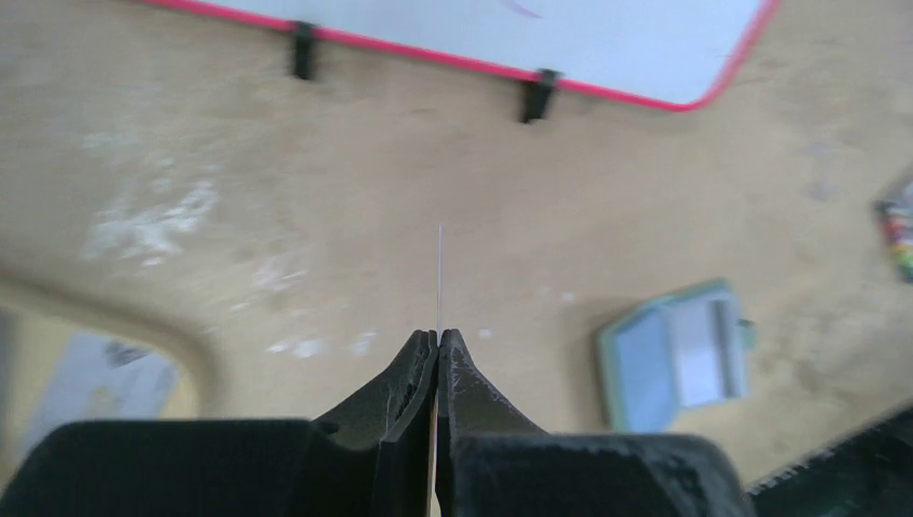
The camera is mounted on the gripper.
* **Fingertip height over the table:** 17.4 cm.
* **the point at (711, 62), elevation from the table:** 6.6 cm.
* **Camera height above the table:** 31.6 cm.
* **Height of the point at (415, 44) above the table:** 3.3 cm.
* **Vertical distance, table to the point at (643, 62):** 5.6 cm.
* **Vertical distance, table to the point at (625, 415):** 3.0 cm.
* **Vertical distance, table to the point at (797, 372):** 0.0 cm.
